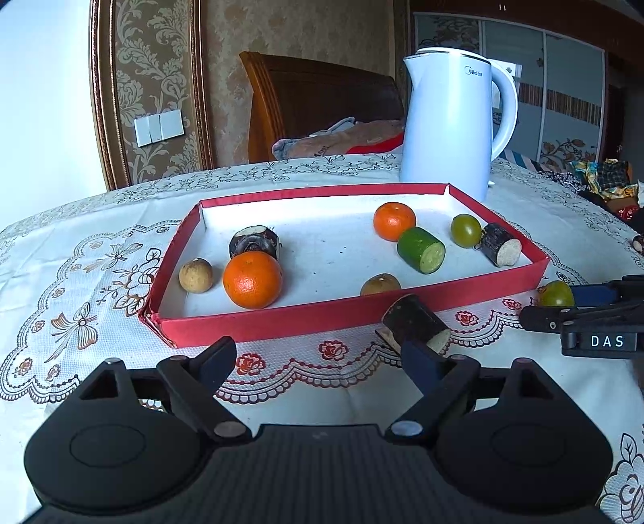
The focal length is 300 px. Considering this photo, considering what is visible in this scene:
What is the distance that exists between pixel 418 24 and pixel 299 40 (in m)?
2.534

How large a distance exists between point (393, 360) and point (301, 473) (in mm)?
141

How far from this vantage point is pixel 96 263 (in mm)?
281

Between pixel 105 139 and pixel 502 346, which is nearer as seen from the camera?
pixel 502 346

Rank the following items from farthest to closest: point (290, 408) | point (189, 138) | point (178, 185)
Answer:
point (189, 138) → point (178, 185) → point (290, 408)

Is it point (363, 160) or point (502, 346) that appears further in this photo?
point (363, 160)

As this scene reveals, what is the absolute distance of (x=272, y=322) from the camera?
178 mm

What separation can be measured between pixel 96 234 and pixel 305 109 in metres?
1.165

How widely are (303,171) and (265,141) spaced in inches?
28.36

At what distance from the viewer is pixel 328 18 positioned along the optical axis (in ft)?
4.402

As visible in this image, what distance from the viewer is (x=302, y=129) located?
1251 mm

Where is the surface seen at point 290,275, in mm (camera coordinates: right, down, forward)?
(-24, 6, 254)

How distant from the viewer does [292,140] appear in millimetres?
1162

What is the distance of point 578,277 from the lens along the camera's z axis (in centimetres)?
24.1

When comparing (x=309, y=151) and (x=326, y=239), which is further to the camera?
(x=309, y=151)

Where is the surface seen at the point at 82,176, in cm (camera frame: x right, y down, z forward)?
(-67.9, -26.3, 64.1)

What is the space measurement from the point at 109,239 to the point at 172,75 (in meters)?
0.736

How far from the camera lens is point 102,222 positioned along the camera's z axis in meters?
0.377

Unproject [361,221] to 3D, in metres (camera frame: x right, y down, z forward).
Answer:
(0.048, -0.053, 0.336)

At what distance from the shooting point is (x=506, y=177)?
54.5cm

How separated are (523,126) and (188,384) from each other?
3759 millimetres

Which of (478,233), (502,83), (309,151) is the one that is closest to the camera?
(478,233)

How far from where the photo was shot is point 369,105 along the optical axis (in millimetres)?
1814
